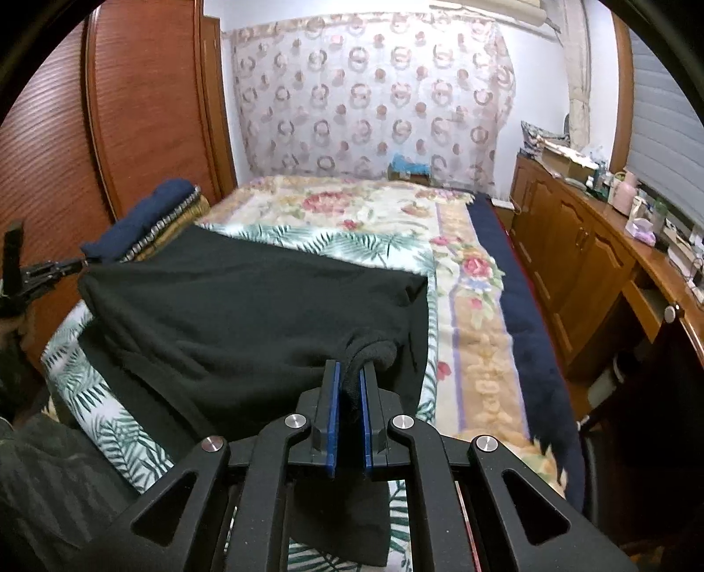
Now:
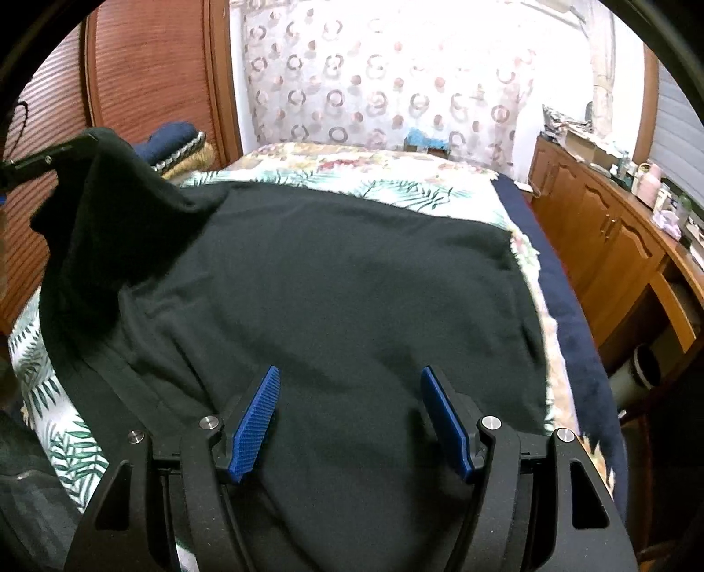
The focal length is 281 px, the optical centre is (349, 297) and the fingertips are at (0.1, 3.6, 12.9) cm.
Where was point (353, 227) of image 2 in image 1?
[305, 278]
